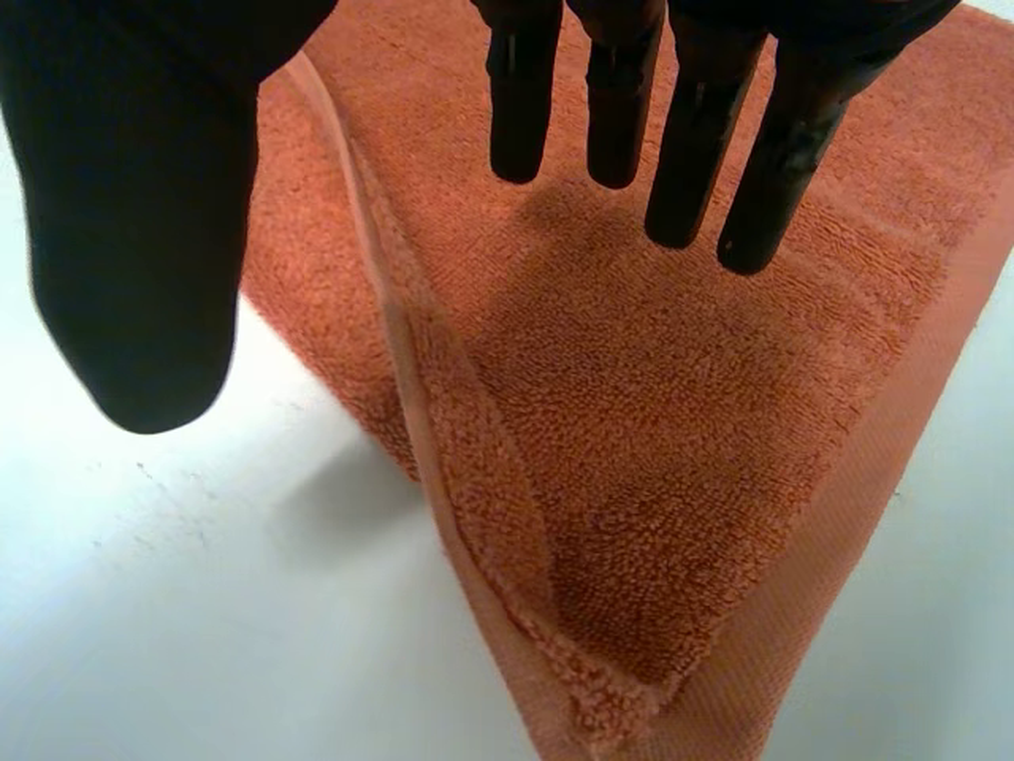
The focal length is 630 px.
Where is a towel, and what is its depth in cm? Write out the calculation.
Location: (666, 365)
Endpoints: (322, 378), (943, 386)
Span in pixels = sqrt((943 - 322)^2 + (386 - 378)^2) = 621 px
Actual span ≈ 18.9 cm
Depth = focal length * actual span / span in pixels = 630 * 18.9 / 621 = 19.2 cm
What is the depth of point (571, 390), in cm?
18.4
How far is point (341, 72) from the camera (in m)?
0.252
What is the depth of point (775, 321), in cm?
20.0
